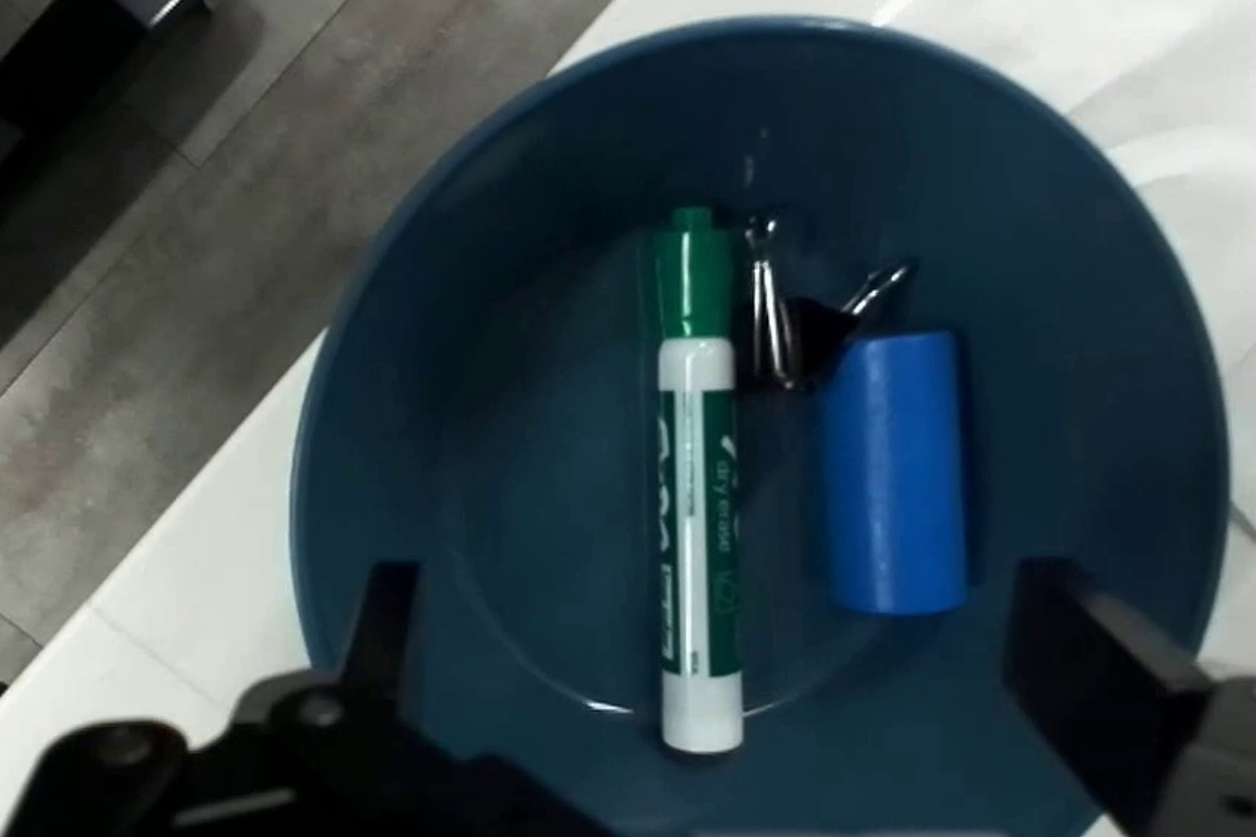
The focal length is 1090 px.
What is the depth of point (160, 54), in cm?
103.7
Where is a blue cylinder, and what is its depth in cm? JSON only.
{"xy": [891, 399], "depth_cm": 23.4}
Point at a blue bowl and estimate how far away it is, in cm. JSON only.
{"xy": [473, 473], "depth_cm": 25.0}
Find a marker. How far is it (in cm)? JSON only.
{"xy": [698, 655], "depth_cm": 24.2}
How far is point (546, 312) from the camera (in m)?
0.247
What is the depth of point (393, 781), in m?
0.097
